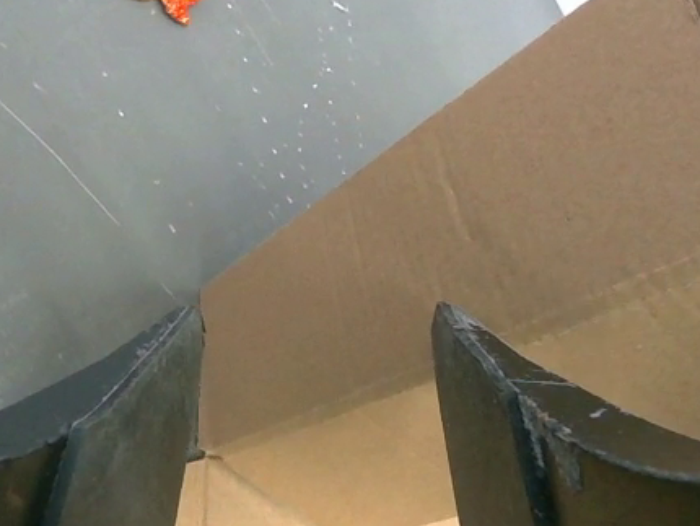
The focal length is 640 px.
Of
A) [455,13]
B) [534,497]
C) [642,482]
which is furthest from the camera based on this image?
[455,13]

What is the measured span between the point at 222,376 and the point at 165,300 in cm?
3.6

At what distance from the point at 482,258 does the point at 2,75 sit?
17.1 cm

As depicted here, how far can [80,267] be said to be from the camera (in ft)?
0.682

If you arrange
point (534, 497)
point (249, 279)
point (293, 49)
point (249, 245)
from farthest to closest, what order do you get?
point (293, 49)
point (249, 245)
point (249, 279)
point (534, 497)

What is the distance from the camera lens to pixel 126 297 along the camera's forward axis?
0.217m

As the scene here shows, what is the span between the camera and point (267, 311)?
204 millimetres

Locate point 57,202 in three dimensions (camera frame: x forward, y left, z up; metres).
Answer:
(0.208, 0.099, 0.020)

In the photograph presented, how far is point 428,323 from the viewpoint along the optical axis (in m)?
0.154

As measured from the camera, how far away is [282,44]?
0.310m

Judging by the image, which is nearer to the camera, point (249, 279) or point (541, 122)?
point (541, 122)

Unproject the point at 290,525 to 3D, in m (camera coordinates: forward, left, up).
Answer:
(0.237, 0.022, -0.097)

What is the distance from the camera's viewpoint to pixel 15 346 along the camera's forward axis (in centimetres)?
18.7

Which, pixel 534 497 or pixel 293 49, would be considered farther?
pixel 293 49

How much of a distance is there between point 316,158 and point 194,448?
5.84 inches

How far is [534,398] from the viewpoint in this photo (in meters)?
0.093

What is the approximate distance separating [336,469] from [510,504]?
0.113 meters

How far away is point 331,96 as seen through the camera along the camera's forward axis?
0.326 metres

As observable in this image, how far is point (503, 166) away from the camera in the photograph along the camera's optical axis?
0.149 meters

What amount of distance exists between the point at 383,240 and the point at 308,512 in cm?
11.9

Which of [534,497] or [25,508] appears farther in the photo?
[534,497]

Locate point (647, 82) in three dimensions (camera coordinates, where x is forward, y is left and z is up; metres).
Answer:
(0.127, -0.058, 0.036)

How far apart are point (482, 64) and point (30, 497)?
1.461 ft
